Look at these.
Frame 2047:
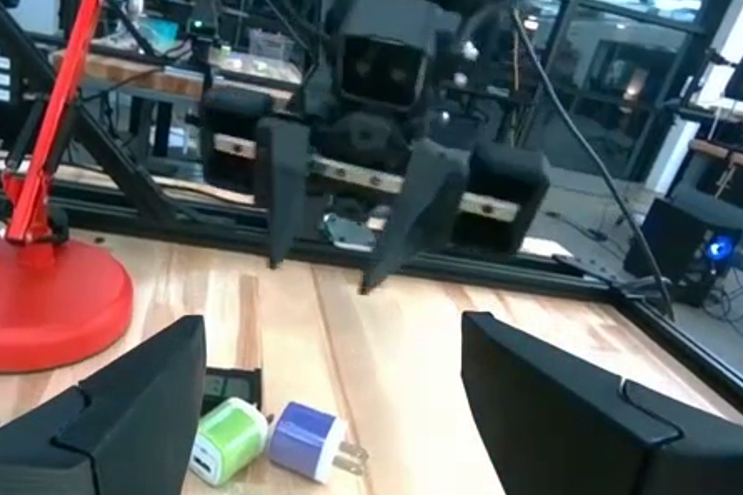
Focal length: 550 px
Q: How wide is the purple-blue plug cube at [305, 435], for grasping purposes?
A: around 34 millimetres
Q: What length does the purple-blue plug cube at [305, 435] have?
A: around 54 millimetres
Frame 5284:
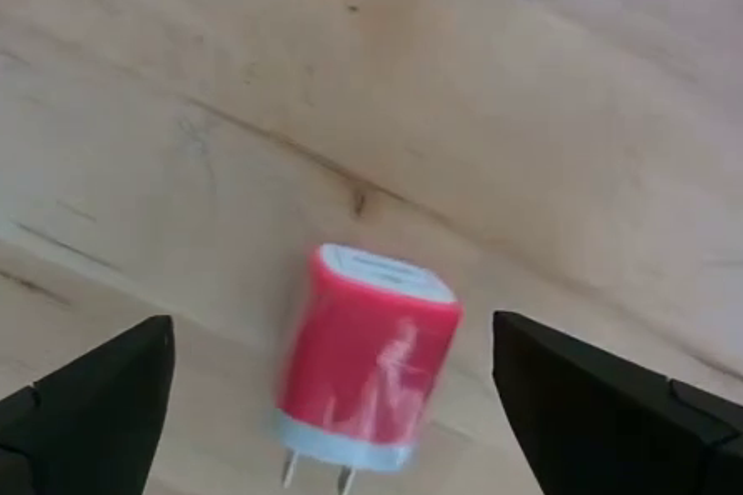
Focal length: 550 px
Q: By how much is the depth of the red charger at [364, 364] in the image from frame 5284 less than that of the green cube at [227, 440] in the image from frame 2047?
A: 170 millimetres
